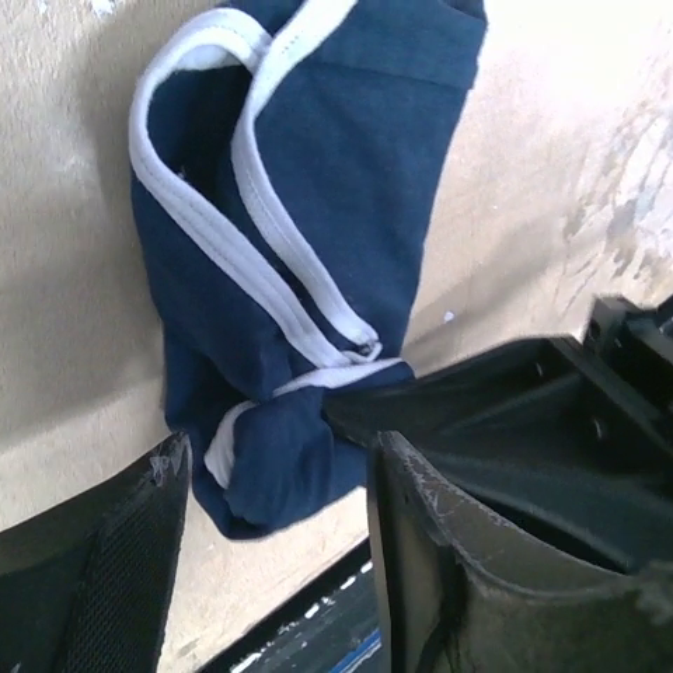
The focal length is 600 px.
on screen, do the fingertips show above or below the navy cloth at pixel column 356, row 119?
Below.
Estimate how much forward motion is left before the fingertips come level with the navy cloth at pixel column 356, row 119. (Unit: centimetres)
6.1 cm.
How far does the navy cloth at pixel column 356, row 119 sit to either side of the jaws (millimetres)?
Right 16 mm.
